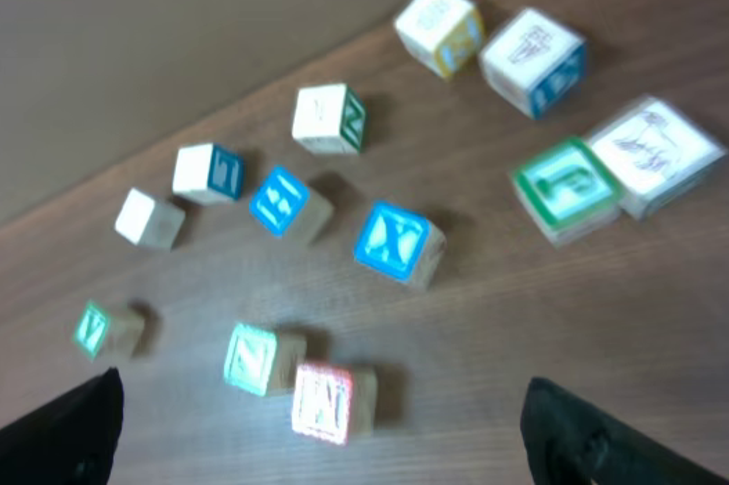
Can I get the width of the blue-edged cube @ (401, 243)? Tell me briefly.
For the blue-edged cube @ (401, 243), the width is 4 centimetres.
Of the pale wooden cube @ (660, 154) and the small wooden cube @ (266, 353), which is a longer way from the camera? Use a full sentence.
Measured from the camera, the farther of the pale wooden cube @ (660, 154) and the small wooden cube @ (266, 353) is the small wooden cube.
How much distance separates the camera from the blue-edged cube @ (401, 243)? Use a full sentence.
In this image, the depth of the blue-edged cube @ (401, 243) is roughly 21 centimetres.
